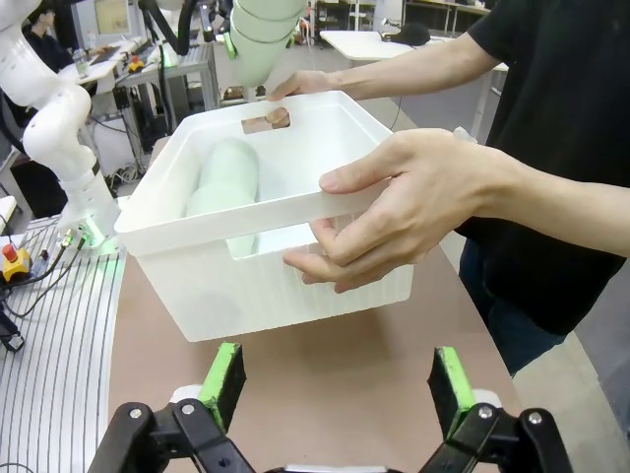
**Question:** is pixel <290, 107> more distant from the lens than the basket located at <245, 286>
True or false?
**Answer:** True

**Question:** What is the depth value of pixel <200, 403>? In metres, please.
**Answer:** Roughly 0.094 metres.

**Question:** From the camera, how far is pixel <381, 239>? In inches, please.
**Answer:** Maybe 9.0 inches.

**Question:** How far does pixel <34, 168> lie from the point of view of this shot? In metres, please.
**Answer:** Estimated at 1.690 metres.

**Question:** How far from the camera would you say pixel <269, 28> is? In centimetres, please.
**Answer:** 35.2 centimetres, roughly.

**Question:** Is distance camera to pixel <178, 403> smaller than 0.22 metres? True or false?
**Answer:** True

